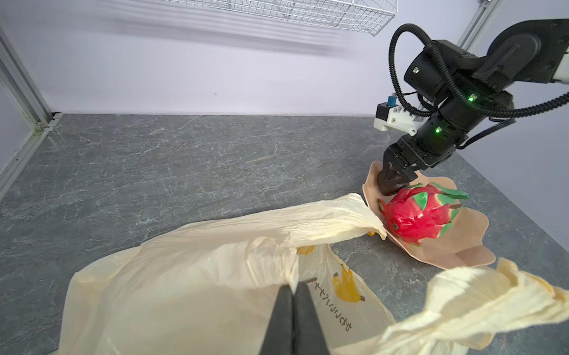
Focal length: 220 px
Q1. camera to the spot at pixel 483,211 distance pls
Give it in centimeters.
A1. around 54.7 cm

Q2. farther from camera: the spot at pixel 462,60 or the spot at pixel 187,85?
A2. the spot at pixel 187,85

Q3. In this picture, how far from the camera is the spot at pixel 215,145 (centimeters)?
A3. around 53.9 cm

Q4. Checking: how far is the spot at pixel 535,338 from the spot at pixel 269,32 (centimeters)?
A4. around 77.7 cm

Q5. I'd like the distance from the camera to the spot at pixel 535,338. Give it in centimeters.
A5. around 35.5 cm

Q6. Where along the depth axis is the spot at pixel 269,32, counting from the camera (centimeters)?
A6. around 55.3 cm

